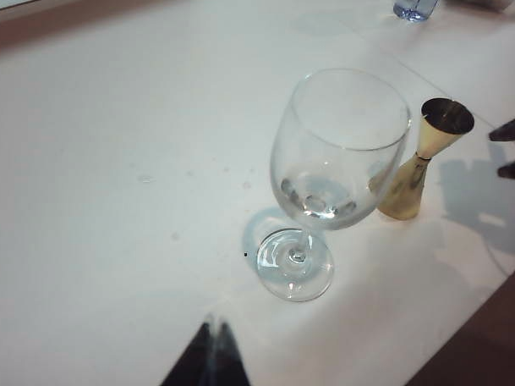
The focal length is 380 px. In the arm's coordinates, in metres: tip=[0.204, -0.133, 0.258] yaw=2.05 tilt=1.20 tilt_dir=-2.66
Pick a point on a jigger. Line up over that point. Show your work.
Jigger: pixel (446, 119)
Where the gripper would land: below the image
Offset right in the image ≈ 0.173 m
Offset up in the image ≈ 0.227 m
Image right, in the arm's axes = (cos(yaw), sin(yaw)) = (cos(2.05), sin(2.05)) = (-0.461, 0.887)
Image up, in the arm's axes = (-sin(yaw), cos(yaw)) = (-0.887, -0.461)
Move = offset right · image right + offset up · image up = 0.173 · (-0.461, 0.887) + 0.227 · (-0.887, -0.461) = (-0.281, 0.049) m
New position = tip + move = (0.204, -0.133) + (-0.281, 0.049) = (-0.077, -0.084) m
Distance to move = √((-0.281)² + 0.049²) = 0.285 m
Already lined up (within 0.02 m)? 0.285 ≥ 0.02, so no
